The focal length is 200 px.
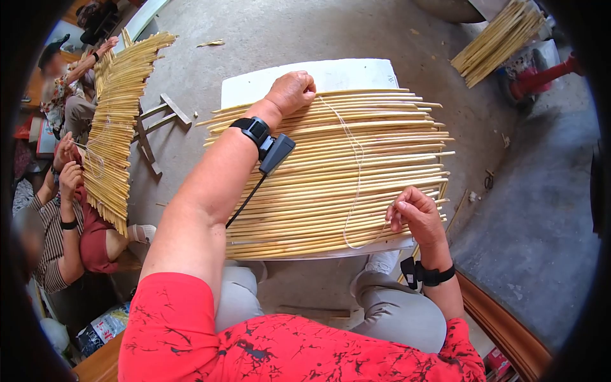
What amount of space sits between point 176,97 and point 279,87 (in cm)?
68.6

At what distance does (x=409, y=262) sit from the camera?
341 mm

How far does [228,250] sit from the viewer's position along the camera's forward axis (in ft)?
1.339

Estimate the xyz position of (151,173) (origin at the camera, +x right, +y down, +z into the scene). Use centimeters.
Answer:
(-67.2, -6.4, 64.6)

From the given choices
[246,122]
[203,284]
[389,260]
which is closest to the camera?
[203,284]

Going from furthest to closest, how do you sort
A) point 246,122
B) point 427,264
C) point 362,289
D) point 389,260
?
point 389,260
point 362,289
point 427,264
point 246,122

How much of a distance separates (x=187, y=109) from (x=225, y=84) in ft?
1.345

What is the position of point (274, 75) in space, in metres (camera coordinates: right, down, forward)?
(-0.071, -0.252, 0.378)

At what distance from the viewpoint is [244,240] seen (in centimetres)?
40.4

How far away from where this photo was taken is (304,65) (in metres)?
0.374

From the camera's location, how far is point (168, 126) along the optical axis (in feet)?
2.171

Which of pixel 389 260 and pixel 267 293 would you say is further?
pixel 267 293

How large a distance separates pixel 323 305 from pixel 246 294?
0.497 m

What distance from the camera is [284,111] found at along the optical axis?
0.306m

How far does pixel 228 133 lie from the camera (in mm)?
253

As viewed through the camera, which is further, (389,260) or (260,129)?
(389,260)

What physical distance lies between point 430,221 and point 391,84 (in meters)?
0.296

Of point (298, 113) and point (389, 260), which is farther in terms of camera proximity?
point (389, 260)

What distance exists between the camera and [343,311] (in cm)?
64.7

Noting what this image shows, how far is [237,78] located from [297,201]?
31.9 cm

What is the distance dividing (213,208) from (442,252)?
1.209 ft

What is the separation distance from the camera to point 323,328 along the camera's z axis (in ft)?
0.655

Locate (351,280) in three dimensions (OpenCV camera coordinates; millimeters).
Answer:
(159, 329, 632)
